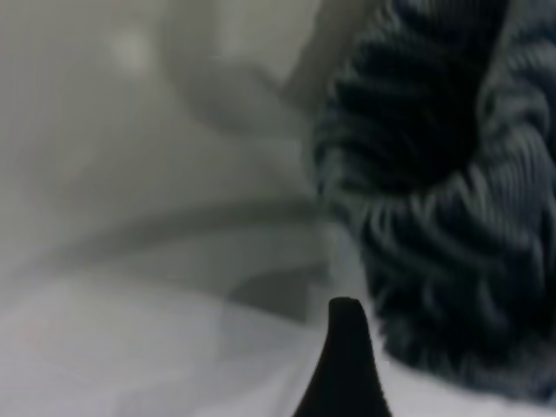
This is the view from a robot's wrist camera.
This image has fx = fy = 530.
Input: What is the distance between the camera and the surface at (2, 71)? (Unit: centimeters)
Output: 9.7 centimeters
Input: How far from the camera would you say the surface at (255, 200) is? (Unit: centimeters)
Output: 12.2 centimeters
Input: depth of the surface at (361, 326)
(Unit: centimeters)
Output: 11.1 centimeters
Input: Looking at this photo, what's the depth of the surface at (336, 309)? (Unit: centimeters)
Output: 12.0 centimeters
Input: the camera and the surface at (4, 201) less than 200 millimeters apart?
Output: Yes
